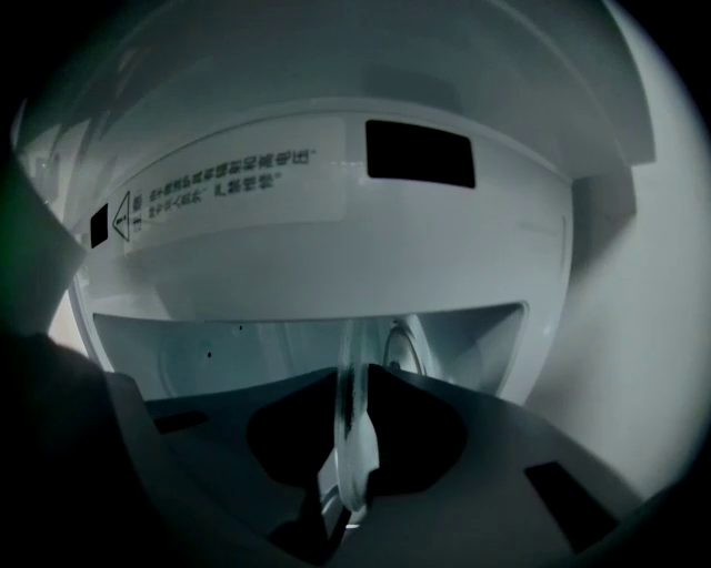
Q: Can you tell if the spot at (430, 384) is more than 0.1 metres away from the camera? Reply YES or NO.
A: NO
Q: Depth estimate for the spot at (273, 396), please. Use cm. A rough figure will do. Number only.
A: 6
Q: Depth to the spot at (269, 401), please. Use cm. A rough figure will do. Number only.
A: 6
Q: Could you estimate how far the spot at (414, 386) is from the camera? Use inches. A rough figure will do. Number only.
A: 3
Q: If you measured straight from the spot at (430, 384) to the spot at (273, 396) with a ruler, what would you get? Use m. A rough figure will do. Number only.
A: 0.07
